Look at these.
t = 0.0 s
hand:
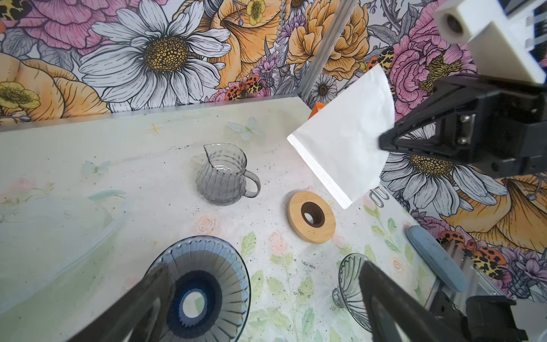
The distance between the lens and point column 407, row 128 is 7.5 in.
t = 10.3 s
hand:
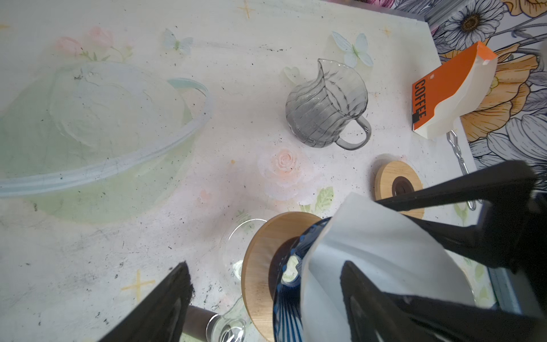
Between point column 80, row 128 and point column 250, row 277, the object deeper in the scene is point column 80, row 128.
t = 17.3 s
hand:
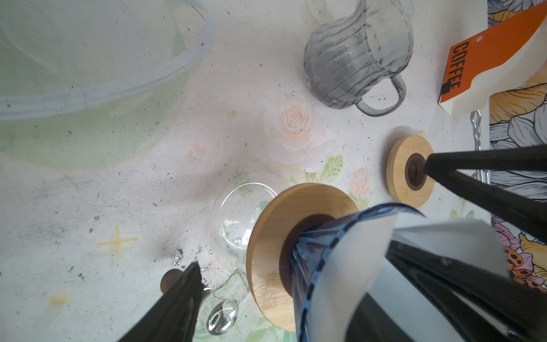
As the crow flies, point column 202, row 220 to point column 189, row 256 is 1.6 in.
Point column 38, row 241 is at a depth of 6.8 in.
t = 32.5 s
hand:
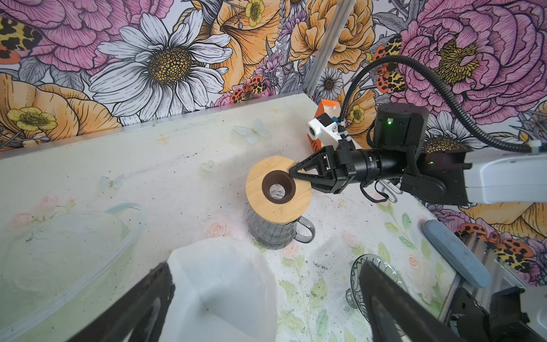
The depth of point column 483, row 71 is 18.3 in.
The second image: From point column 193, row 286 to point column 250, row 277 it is 5.3 in.
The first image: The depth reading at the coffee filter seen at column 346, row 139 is 8.4 in.
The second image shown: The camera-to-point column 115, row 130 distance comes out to 9.6 in.
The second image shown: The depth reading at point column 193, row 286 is 9.4 in.
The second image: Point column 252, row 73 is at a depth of 13.0 in.
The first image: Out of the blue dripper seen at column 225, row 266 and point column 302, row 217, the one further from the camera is point column 302, row 217.
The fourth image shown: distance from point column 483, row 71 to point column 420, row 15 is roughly 8.2 in
